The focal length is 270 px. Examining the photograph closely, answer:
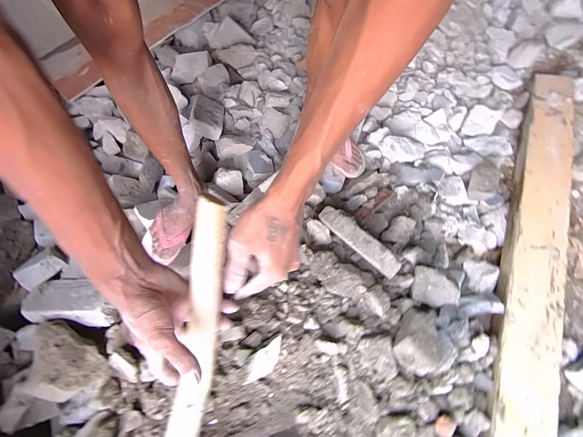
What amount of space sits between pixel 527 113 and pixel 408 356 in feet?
2.940

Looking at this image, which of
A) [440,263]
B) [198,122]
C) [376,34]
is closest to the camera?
[376,34]

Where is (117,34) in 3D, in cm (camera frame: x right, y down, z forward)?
(-24.2, -25.5, 38.0)

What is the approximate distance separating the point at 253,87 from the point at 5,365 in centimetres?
103.2

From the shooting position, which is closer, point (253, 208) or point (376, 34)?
point (376, 34)

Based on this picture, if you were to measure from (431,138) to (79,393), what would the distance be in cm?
117.6

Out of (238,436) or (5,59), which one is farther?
(238,436)

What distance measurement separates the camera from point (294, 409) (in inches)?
22.29

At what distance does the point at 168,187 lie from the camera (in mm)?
852

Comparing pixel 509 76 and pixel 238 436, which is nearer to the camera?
pixel 238 436

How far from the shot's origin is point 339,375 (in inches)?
23.22

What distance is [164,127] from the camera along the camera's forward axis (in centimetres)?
53.6

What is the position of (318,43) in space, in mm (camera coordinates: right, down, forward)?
(53, -340, 533)

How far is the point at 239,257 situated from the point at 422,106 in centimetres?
93.9

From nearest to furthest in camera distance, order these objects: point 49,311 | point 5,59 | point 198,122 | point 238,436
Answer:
point 5,59 < point 238,436 < point 49,311 < point 198,122

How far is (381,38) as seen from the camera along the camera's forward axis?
0.632 feet

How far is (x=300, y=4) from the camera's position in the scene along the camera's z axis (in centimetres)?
113.6

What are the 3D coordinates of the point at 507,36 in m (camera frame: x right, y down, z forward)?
(0.845, -0.712, 1.075)

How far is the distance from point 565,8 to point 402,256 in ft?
4.274

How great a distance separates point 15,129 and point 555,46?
1.533 metres

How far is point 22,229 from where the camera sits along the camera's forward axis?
0.751 metres

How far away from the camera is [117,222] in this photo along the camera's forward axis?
284 mm

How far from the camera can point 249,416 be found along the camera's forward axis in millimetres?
562
